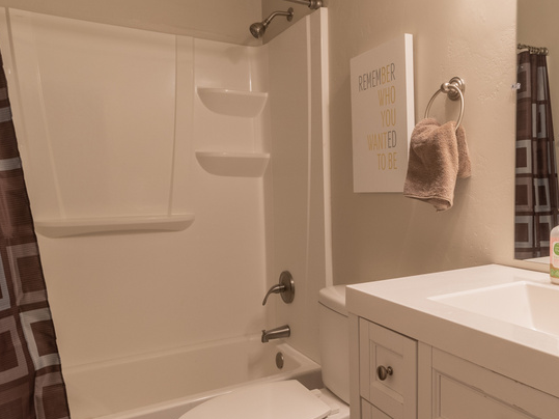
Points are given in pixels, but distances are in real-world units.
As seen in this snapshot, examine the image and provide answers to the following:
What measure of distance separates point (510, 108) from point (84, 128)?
73.5 inches

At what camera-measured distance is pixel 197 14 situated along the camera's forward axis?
255 centimetres

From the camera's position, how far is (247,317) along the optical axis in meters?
2.65

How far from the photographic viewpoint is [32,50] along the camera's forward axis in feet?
7.51

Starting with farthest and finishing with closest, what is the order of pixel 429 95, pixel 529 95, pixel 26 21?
pixel 26 21 > pixel 429 95 > pixel 529 95

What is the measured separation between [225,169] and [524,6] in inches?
67.5

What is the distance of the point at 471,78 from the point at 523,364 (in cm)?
94

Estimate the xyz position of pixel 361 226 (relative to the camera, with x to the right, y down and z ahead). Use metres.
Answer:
(0.32, 0.07, 1.86)

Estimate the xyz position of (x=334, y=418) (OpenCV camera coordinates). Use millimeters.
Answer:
(182, 677, 1537)

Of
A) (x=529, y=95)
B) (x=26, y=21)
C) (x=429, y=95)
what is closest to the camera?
(x=529, y=95)

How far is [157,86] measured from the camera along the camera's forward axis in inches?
98.3

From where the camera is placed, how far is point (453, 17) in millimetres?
1359

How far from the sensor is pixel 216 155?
250cm

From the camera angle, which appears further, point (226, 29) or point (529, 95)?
point (226, 29)

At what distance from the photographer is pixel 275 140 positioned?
2.57m

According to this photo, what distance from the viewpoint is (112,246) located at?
2.41 metres

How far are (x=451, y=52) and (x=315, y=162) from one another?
87cm

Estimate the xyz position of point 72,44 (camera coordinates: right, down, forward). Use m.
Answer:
(-0.86, -0.71, 2.34)

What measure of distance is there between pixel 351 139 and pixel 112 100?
3.82 feet

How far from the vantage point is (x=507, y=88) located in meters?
1.21

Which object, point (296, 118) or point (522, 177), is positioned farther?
point (296, 118)

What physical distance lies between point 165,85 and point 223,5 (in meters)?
0.51

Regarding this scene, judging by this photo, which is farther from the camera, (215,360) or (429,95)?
(215,360)
